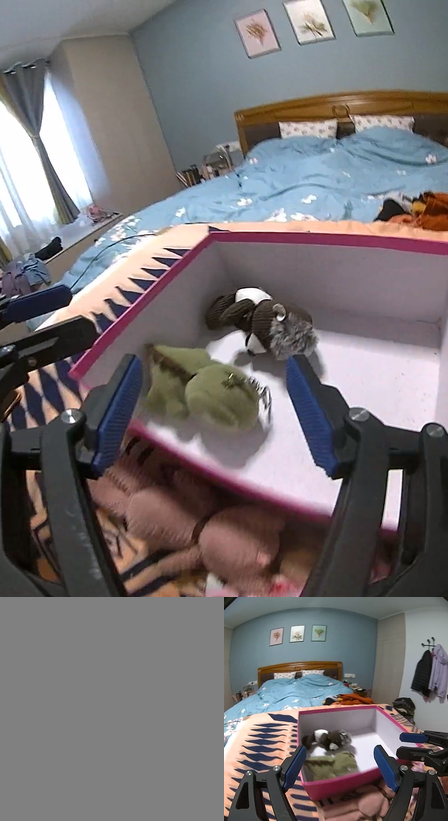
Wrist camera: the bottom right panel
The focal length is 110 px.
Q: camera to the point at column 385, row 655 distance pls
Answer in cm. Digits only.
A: 182.6
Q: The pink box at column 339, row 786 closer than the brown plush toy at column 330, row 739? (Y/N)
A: Y.
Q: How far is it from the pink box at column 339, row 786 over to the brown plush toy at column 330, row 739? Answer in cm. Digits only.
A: 16.0
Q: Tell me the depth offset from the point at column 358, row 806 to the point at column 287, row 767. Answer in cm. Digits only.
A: -6.3
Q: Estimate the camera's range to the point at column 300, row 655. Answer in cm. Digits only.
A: 184.4
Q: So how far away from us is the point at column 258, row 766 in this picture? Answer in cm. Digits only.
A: 21.7
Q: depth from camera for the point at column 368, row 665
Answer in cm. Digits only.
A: 223.3
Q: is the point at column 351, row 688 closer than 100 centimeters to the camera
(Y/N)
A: N.
